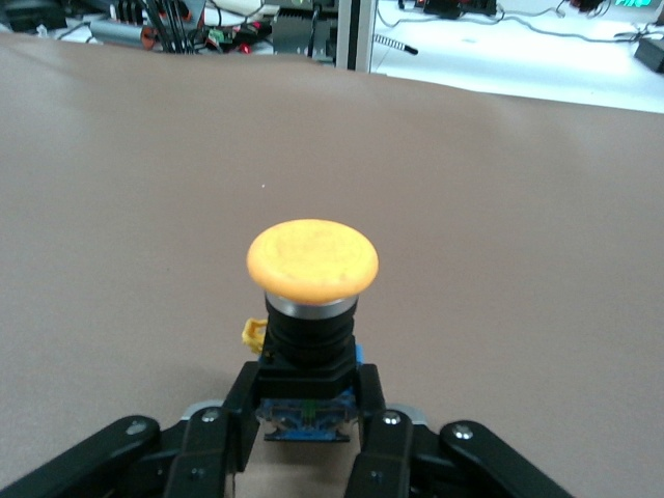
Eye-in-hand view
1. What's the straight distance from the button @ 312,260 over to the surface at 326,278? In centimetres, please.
About 0.8 cm
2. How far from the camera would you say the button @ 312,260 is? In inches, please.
About 4.5 in
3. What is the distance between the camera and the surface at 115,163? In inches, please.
About 12.9 in
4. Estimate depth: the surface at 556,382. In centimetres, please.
About 19.3 cm
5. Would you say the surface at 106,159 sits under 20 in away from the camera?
Yes
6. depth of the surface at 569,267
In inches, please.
About 10.2 in
